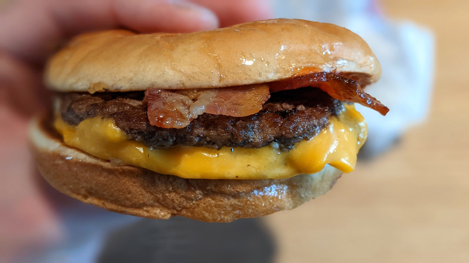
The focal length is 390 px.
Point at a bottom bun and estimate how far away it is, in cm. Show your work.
Position in the image: (166, 188)
Edge pixels: (39, 169), (327, 190)
Span in pixels = sqrt((327 - 39)^2 + (190 - 169)^2) = 289 px
Real span ≈ 9.2 cm
Distance = focal length * real span / span in pixels = 390 * 9.2 / 289 = 12.4 cm
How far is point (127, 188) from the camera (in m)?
0.124
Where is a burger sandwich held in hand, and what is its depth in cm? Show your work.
Position in the image: (205, 117)
Edge pixels: (32, 137), (383, 105)
Span in pixels = sqrt((383 - 32)^2 + (137 - 105)^2) = 352 px
Real span ≈ 10.6 cm
Distance = focal length * real span / span in pixels = 390 * 10.6 / 352 = 11.7 cm
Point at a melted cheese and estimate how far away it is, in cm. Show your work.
Position in the image: (225, 158)
Edge pixels: (64, 141), (358, 151)
Span in pixels = sqrt((358 - 64)^2 + (151 - 141)^2) = 294 px
Real span ≈ 8.9 cm
Distance = focal length * real span / span in pixels = 390 * 8.9 / 294 = 11.8 cm
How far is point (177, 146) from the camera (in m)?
0.118
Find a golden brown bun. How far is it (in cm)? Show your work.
Position in the image: (211, 57)
Edge pixels: (47, 67), (370, 50)
Span in pixels = sqrt((370 - 47)^2 + (67 - 50)^2) = 323 px
Real span ≈ 9.4 cm
Distance = focal length * real span / span in pixels = 390 * 9.4 / 323 = 11.3 cm
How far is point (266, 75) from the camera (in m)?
0.109
